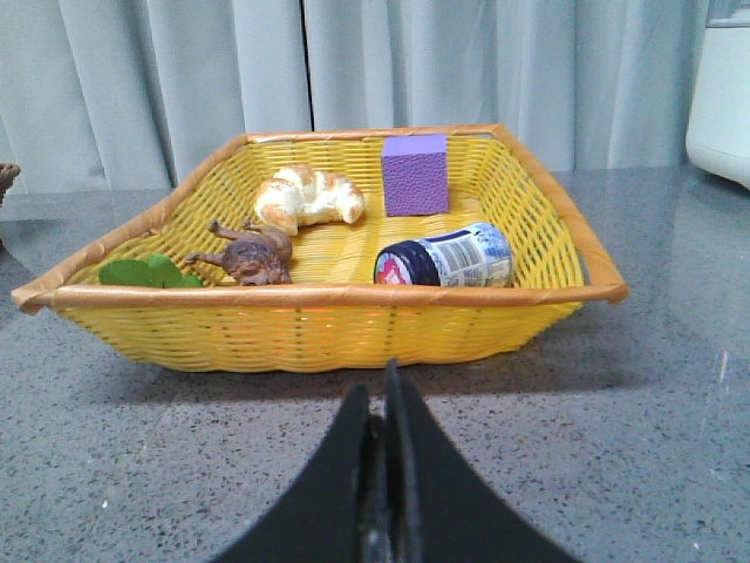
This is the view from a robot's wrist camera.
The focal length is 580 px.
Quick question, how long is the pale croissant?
Based on the photo, the length of the pale croissant is estimated at 3.7 inches.

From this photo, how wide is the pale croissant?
The real width of the pale croissant is roughly 2.2 inches.

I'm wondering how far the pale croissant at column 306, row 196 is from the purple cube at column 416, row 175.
Taking depth into account, the purple cube and the pale croissant are 4.0 inches apart.

